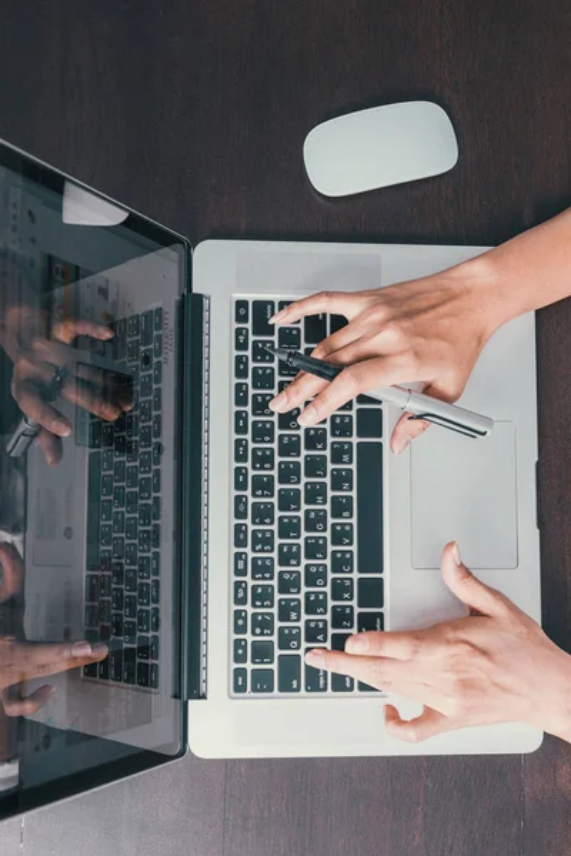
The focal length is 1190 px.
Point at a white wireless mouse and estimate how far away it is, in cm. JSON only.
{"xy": [380, 147], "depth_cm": 84.1}
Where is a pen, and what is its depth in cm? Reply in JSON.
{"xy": [397, 397], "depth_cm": 79.8}
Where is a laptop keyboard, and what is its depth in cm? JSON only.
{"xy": [300, 517], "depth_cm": 81.8}
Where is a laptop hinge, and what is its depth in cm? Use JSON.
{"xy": [193, 494], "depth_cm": 80.8}
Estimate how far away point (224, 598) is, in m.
0.814
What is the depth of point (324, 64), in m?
0.864
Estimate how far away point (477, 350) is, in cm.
81.9
